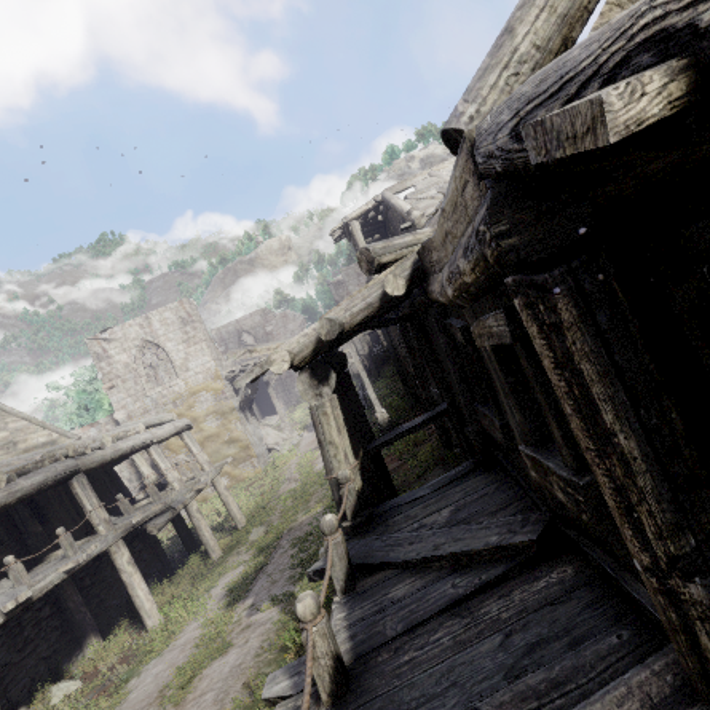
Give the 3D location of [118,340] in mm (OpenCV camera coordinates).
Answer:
(-13434, -1072, 31550)

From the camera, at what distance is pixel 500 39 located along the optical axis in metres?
2.86

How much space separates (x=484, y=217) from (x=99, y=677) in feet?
49.3

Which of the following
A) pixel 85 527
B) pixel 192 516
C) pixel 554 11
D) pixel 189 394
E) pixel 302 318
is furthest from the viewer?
pixel 302 318

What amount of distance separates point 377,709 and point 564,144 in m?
3.91

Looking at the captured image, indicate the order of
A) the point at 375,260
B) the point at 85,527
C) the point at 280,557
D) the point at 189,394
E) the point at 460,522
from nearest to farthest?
the point at 460,522 → the point at 375,260 → the point at 280,557 → the point at 85,527 → the point at 189,394

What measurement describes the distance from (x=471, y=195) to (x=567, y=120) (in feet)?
6.39

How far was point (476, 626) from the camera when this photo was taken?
3.99 m

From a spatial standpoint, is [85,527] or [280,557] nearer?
[280,557]

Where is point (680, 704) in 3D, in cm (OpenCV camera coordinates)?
(152, 161, 239)

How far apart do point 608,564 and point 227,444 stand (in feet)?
97.3

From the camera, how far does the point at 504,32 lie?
2848mm

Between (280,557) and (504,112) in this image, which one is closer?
(504,112)

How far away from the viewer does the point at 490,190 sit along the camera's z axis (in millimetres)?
2528

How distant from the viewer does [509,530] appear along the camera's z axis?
15.4ft

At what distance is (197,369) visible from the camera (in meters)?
31.7

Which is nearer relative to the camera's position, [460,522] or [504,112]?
[504,112]

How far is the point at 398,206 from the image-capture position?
21999mm

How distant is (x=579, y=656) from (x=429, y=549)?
7.43 ft

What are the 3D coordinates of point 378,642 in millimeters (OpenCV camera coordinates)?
(237, 2321, 4469)

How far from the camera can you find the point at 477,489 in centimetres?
645

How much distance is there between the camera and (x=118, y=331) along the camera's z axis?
31.6 meters

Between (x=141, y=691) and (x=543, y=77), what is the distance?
41.8 ft
